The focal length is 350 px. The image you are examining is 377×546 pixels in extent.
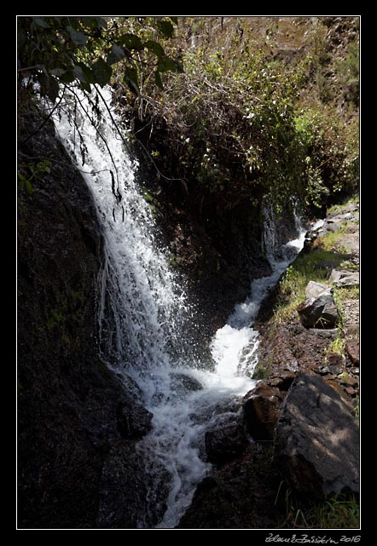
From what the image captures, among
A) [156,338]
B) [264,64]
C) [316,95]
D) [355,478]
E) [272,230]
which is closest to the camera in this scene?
[355,478]

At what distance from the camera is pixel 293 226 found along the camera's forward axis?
11.5m

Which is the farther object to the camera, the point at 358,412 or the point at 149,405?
the point at 149,405

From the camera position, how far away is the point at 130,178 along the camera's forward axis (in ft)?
20.2

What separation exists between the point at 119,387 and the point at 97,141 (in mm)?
3955

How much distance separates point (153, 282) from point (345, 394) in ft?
10.2

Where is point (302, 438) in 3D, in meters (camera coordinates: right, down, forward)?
(0.96, 1.39, 2.96)

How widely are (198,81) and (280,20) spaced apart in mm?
13565

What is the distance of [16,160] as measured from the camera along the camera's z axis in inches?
88.9

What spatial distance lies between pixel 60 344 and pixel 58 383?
16.0 inches

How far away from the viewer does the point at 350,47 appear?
13.5 m

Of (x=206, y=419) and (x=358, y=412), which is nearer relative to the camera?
(x=358, y=412)

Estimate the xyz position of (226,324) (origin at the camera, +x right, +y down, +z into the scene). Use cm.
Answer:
(69, 95, 643)

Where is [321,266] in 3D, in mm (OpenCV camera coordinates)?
(2612, -134, 6926)

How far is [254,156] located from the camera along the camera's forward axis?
6.20 m

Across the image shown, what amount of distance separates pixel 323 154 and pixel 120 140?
330 inches

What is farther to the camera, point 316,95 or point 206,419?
point 316,95

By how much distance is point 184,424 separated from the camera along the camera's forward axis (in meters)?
4.19

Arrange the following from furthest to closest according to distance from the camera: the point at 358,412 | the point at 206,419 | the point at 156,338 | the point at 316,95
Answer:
the point at 316,95 → the point at 156,338 → the point at 206,419 → the point at 358,412

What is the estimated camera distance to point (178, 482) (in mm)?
3524

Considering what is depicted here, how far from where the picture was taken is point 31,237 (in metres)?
3.62

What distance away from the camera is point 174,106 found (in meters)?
6.19

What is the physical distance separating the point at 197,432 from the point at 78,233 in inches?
109
